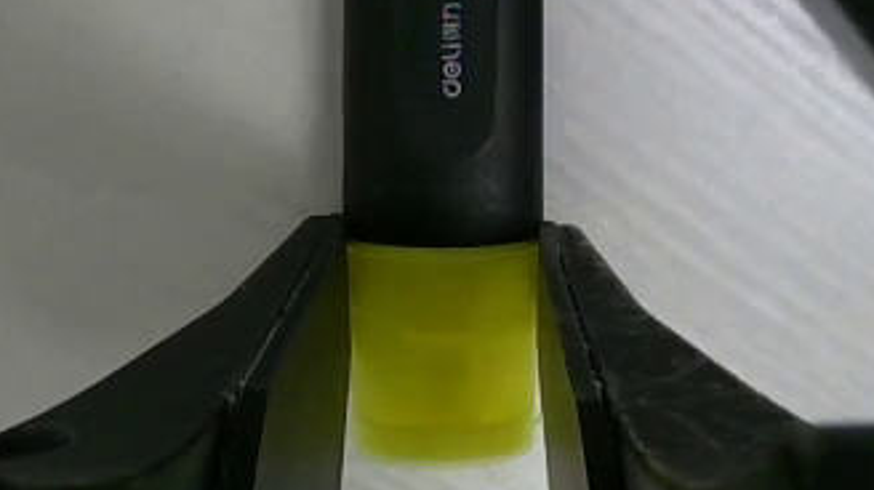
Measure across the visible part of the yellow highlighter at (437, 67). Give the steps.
Actual size ~ 2.6 cm
Edges: (345, 67), (542, 67)
Size in the image = 542 - 345 = 197 px
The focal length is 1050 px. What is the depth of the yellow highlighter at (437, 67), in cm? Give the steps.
Depth = focal length * actual size / size in the image = 1050 * 2.6 / 197 = 13.9 cm
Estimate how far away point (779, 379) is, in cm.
16.5
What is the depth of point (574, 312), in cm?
10.8
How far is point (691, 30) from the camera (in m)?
0.153
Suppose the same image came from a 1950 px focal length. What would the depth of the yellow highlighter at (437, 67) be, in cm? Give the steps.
Depth = focal length * actual size / size in the image = 1950 * 2.6 / 197 = 25.7 cm
